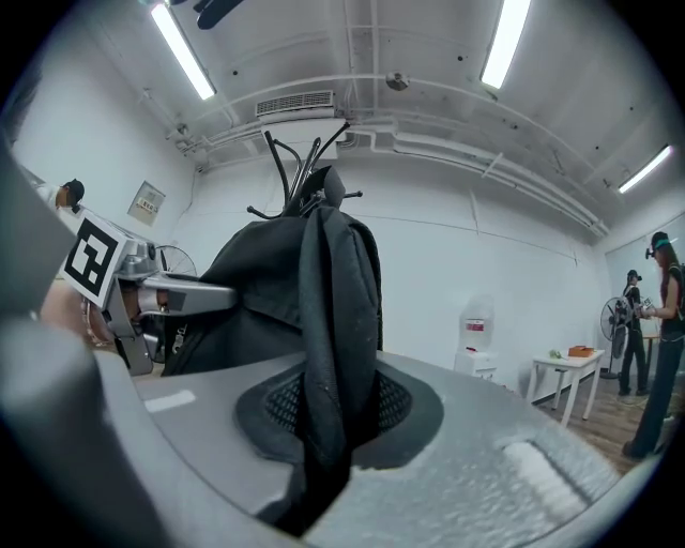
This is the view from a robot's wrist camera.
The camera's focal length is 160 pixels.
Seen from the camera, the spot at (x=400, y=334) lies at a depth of 1.36 m.
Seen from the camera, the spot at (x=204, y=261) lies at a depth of 1.71 m.
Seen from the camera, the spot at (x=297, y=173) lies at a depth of 0.47 m.
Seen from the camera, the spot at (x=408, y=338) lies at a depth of 1.34 m.
